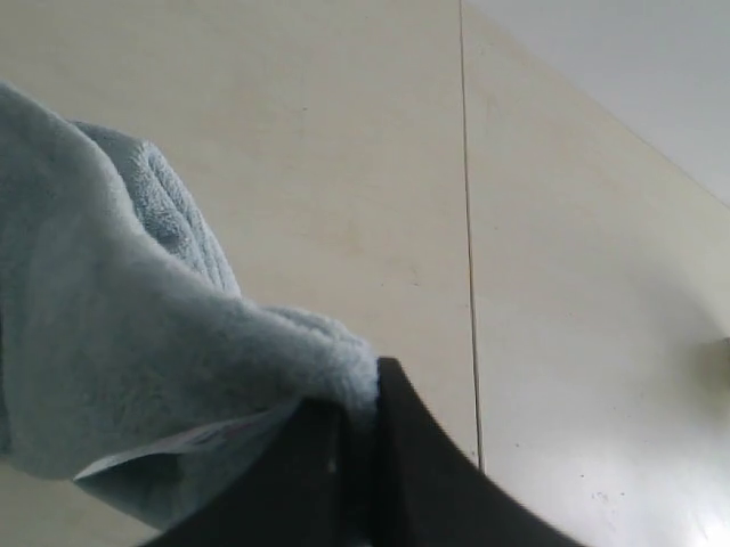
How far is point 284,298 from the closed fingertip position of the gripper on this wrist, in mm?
258

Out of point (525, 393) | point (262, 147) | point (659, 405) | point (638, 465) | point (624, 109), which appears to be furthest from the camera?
point (624, 109)

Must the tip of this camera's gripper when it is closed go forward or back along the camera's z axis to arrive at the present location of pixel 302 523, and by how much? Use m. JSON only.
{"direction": "back", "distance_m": 0.058}

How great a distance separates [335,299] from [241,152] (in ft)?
0.403

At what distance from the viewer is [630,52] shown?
740mm

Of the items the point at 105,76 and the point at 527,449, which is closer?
the point at 105,76

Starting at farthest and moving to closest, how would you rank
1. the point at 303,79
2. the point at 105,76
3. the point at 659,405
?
the point at 659,405 > the point at 303,79 > the point at 105,76

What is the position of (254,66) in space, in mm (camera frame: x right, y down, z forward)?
(-82, -139, 430)

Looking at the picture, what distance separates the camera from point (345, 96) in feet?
1.584

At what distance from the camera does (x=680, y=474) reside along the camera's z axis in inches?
23.78

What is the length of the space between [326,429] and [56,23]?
351 millimetres

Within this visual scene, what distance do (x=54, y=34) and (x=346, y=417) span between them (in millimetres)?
342

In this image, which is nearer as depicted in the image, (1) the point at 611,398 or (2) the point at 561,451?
(2) the point at 561,451

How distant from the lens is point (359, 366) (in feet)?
0.336

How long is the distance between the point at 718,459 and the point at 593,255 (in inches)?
11.18

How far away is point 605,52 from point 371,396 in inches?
30.36

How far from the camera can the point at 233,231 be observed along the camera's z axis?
36.7cm

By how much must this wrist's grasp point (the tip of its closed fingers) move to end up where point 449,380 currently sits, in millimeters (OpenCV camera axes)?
(69, 71, 322)

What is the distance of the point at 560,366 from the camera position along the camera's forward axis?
1.767 ft

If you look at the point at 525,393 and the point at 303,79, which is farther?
the point at 525,393

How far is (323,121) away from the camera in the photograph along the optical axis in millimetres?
455

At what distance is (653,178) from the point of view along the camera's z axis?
85.3 centimetres

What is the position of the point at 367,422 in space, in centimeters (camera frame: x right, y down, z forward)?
(0.1, 3.0, 9.7)

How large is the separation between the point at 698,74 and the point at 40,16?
0.780 metres

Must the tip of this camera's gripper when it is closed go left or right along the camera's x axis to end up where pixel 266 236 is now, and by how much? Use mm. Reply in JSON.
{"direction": "left", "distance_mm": 65}

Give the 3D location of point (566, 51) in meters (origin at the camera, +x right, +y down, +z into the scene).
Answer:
(0.268, -0.260, 0.745)

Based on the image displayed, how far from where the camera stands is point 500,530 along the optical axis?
6.3 centimetres
